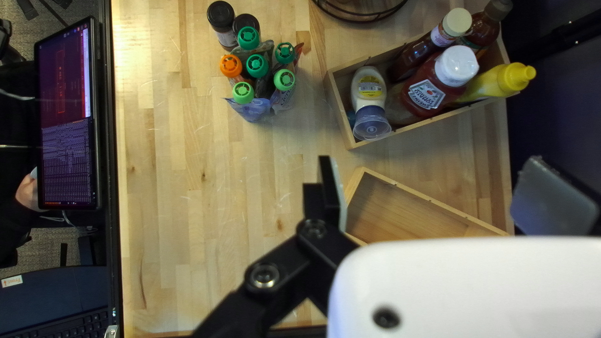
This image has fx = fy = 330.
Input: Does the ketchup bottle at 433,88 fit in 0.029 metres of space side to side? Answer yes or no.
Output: No
